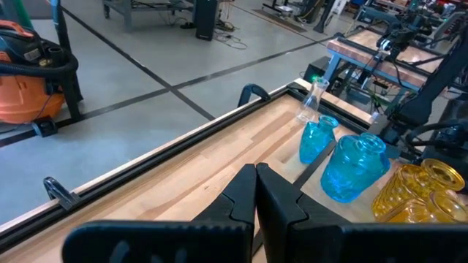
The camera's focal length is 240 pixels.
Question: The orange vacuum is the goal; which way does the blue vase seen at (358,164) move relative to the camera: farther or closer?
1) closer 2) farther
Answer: 2

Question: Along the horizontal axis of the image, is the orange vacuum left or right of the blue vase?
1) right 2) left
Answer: 2

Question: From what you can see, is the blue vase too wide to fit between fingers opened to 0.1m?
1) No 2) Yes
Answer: 1

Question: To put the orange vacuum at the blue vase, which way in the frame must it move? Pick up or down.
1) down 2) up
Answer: 1

